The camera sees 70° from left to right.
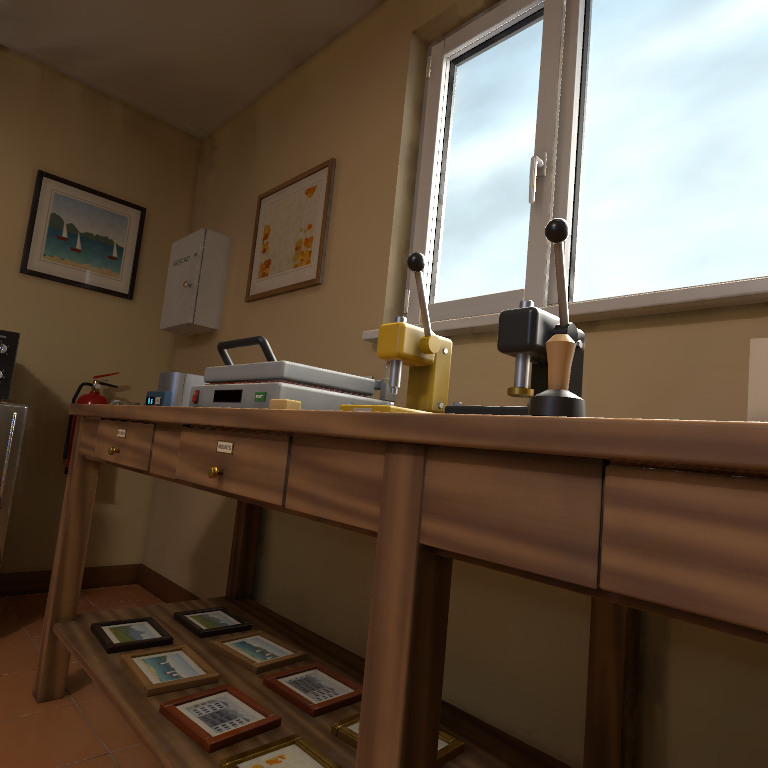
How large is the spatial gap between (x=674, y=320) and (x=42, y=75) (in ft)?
9.750

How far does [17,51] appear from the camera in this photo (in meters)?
2.529

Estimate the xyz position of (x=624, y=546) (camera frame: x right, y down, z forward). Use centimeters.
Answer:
(20.4, 13.8, 46.7)

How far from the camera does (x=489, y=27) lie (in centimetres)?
172.3

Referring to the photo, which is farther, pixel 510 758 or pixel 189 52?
pixel 189 52

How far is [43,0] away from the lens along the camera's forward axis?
220.3cm

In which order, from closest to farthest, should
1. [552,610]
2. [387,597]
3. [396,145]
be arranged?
1. [387,597]
2. [552,610]
3. [396,145]

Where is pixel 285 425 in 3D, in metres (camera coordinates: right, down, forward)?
(-0.149, 0.063, 0.829)

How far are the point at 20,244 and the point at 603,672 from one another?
111.20 inches

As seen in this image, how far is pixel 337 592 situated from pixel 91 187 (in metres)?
2.323

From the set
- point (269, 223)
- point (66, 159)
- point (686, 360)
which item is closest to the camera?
point (686, 360)

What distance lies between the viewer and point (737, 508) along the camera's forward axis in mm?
412

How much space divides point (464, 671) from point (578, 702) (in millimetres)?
300

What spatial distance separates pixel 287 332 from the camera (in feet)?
7.176

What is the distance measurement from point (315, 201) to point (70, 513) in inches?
54.71

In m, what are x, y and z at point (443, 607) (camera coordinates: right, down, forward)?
(0.072, 0.269, 0.662)

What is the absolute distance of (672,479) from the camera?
44.7cm

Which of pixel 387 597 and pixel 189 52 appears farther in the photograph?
pixel 189 52

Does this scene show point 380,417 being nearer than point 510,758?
Yes

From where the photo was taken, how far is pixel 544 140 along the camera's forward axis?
1.506 metres

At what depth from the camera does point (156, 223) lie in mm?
2956

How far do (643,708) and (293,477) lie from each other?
2.734ft

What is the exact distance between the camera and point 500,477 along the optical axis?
570mm
